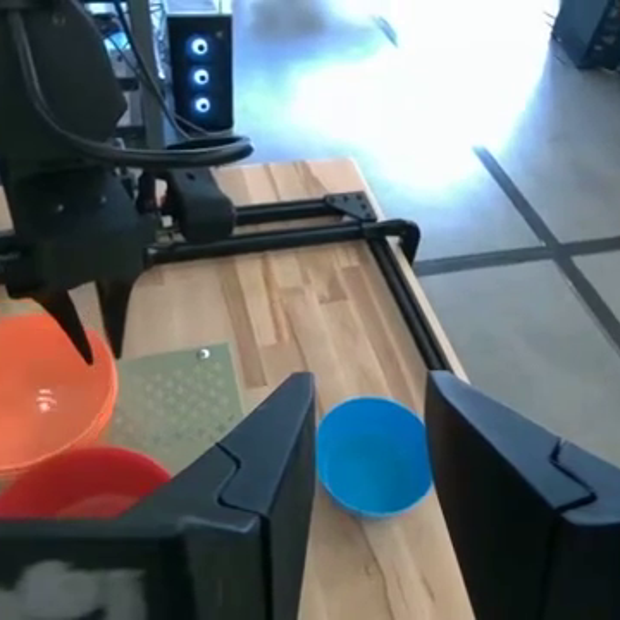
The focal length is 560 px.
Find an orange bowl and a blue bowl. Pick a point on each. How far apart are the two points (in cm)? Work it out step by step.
Orange bowl: pixel (16, 403), depth ~ 39.4 cm
Blue bowl: pixel (372, 445), depth ~ 58.0 cm
Offset across the image ~ 27.6 cm
Depth offset = 58.0 - 39.4 = 18.6 cm
Total distance = sqrt(offset across the image**2 + depth offset**2) = sqrt(27.6**2 + 18.6**2) = 33.3 cm
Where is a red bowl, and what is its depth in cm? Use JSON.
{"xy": [93, 481], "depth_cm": 36.1}
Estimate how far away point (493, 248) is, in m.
2.147
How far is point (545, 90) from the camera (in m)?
3.097
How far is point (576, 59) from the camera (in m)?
3.330
